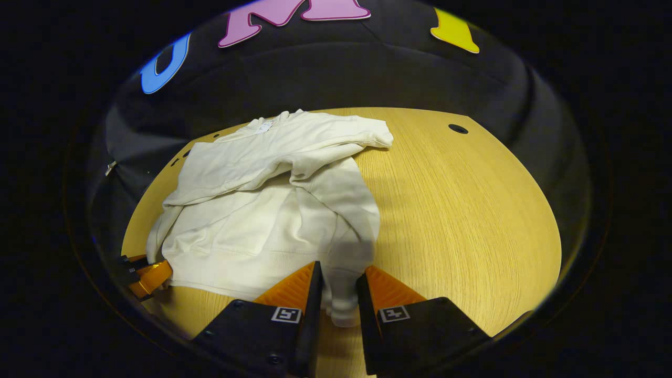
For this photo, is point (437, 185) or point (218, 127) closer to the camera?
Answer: Point (437, 185).
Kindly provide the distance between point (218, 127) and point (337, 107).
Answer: 44.4 cm.
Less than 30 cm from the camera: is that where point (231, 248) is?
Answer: Yes.
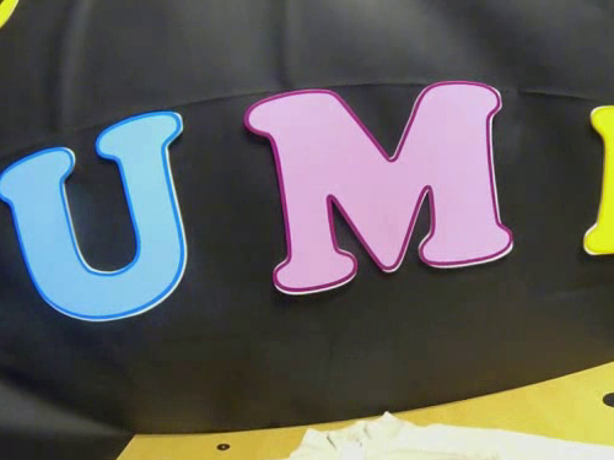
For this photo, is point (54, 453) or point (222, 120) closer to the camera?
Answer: Point (222, 120).
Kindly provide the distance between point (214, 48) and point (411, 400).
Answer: 71.9 cm.
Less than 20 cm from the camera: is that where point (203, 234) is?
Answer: No.
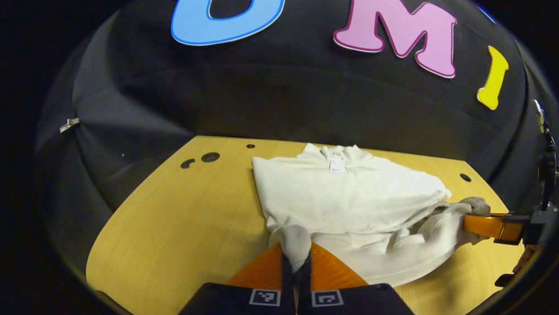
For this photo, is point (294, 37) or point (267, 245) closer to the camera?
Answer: Point (267, 245).
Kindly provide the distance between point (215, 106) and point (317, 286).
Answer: 50.8 cm.
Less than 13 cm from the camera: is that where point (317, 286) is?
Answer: Yes.
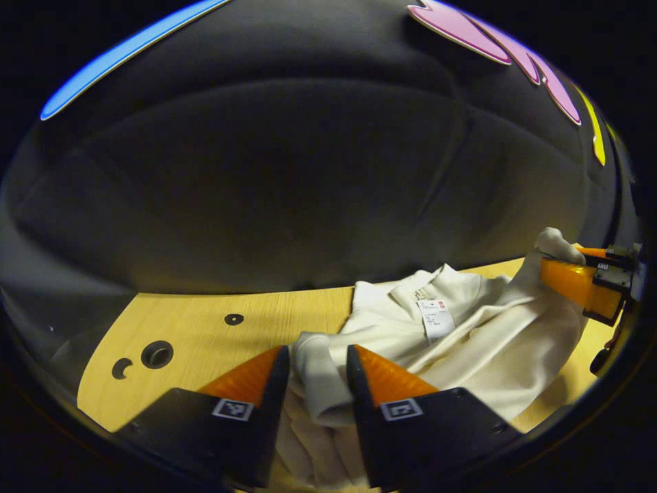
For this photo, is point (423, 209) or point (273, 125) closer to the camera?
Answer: Point (273, 125).
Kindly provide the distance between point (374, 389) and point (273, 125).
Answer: 17.9 cm.
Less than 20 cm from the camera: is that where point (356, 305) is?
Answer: No.
